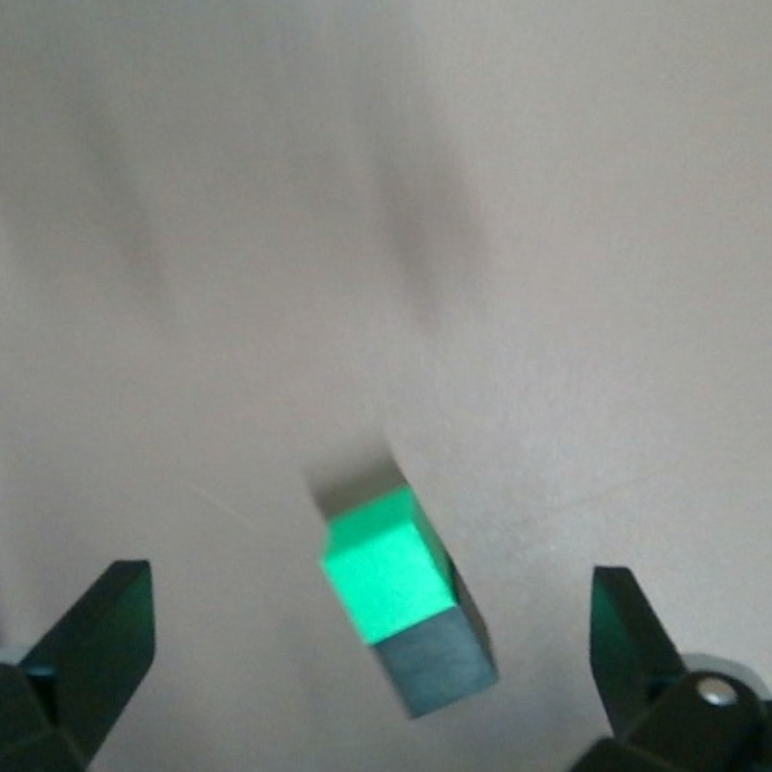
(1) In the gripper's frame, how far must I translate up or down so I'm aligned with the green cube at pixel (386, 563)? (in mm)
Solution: down by 26
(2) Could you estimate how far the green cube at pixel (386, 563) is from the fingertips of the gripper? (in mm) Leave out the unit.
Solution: 95
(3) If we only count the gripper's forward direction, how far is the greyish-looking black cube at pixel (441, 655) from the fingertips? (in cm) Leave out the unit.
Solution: 10.9
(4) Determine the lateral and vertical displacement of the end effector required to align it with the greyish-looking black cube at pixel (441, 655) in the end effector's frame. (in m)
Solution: right by 0.018, down by 0.070
